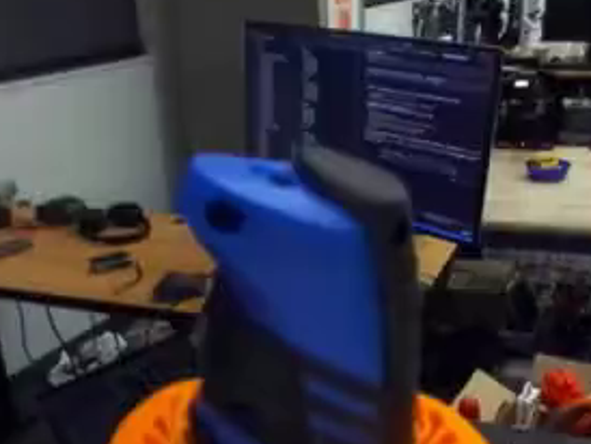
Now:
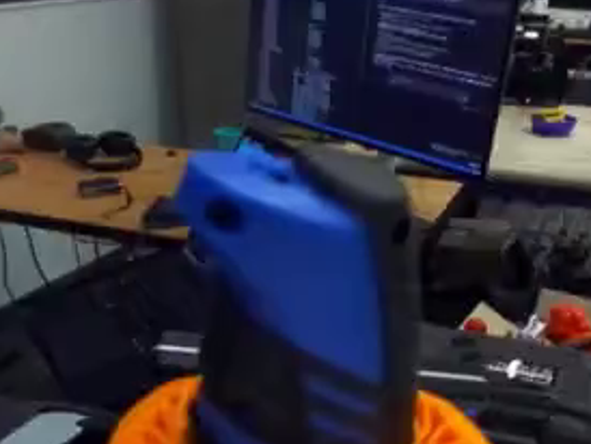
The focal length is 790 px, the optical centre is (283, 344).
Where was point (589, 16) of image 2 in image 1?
[583, 46]
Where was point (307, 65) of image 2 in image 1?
[303, 140]
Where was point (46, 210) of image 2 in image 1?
[61, 288]
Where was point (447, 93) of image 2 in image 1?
[436, 167]
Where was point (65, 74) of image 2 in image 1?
[74, 142]
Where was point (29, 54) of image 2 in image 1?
[38, 127]
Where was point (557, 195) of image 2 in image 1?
[554, 243]
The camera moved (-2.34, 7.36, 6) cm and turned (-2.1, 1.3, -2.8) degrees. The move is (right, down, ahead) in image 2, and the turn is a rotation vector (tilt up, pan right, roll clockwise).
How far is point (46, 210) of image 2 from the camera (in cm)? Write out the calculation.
Same point in image 1: (61, 288)
Lens distortion: small
Without the rotation = (61, 288) rotated by (2.1, -1.3, 2.8) degrees = (44, 247)
Shift in y = 247 - 210 = 37 px
Pixels from centre = 247 - 344 = -97 px
Depth = (focal length × move down - pixels from centre × move ahead) / shift = (790 × 7.36 - (-97) × 6) / 37 = (5814.4 - (-582)) / 37 = 6396.4 / 37 = 172.9 cm
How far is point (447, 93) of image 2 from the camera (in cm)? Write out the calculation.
Same point in image 1: (436, 167)
Lens distortion: small
Without the rotation = (436, 167) rotated by (2.1, -1.3, 2.8) degrees = (428, 144)
Shift in y = 144 - 93 = 51 px
Pixels from centre = 144 - 344 = -200 px
Depth = (focal length × move down - pixels from centre × move ahead) / shift = (790 × 7.36 - (-200) × 6) / 51 = (5814.4 - (-1200)) / 51 = 7014.4 / 51 = 137.5 cm
